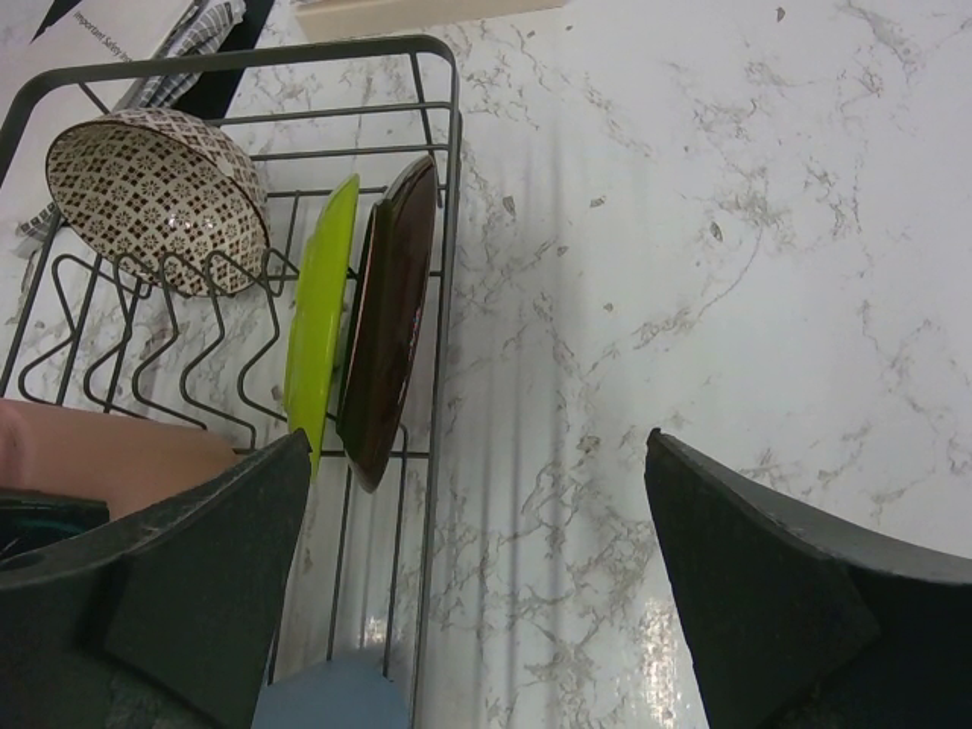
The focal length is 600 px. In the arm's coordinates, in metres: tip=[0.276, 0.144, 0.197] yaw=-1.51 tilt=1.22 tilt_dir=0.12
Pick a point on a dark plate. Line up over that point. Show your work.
Dark plate: pixel (389, 296)
Spot straight below the gripper: (540, 521)
Error right in the image: about -0.041 m
Error up in the image: about 0.069 m
Image right, in the arm's axes = (cos(yaw), sin(yaw)) = (cos(-1.51), sin(-1.51)) = (0.061, -0.998)
Image up, in the arm's axes = (-sin(yaw), cos(yaw)) = (0.998, 0.061)
Move = error right * image right + error up * image up = -0.041 * (0.061, -0.998) + 0.069 * (0.998, 0.061) = (0.066, 0.045) m
Target = tip + move = (0.276, 0.144) + (0.066, 0.045) = (0.342, 0.189) m
Distance to move = sqrt(0.066^2 + 0.045^2) = 0.080 m
Lined up before moving (within 0.02 m)? 0.080 >= 0.02, so no
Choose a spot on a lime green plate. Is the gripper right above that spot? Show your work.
Lime green plate: pixel (315, 325)
Spot straight below the gripper: (540, 521)
Error right in the image: about -0.072 m
Error up in the image: about 0.063 m
Image right, in the arm's axes = (cos(yaw), sin(yaw)) = (cos(-1.51), sin(-1.51)) = (0.061, -0.998)
Image up, in the arm's axes = (-sin(yaw), cos(yaw)) = (0.998, 0.061)
Move = error right * image right + error up * image up = -0.072 * (0.061, -0.998) + 0.063 * (0.998, 0.061) = (0.058, 0.076) m
Target = tip + move = (0.276, 0.144) + (0.058, 0.076) = (0.334, 0.220) m
Distance to move = sqrt(0.058^2 + 0.076^2) = 0.096 m
Lined up (within 0.02 m)? 0.096 >= 0.02, so no
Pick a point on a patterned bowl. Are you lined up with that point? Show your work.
Patterned bowl: pixel (149, 183)
Spot straight below the gripper: (540, 521)
Error right in the image: about -0.223 m
Error up in the image: about 0.198 m
Image right, in the arm's axes = (cos(yaw), sin(yaw)) = (cos(-1.51), sin(-1.51)) = (0.061, -0.998)
Image up, in the arm's axes = (-sin(yaw), cos(yaw)) = (0.998, 0.061)
Move = error right * image right + error up * image up = -0.223 * (0.061, -0.998) + 0.198 * (0.998, 0.061) = (0.184, 0.235) m
Target = tip + move = (0.276, 0.144) + (0.184, 0.235) = (0.460, 0.379) m
Distance to move = sqrt(0.184^2 + 0.235^2) = 0.298 m
Lined up (within 0.02 m)? 0.298 >= 0.02, so no
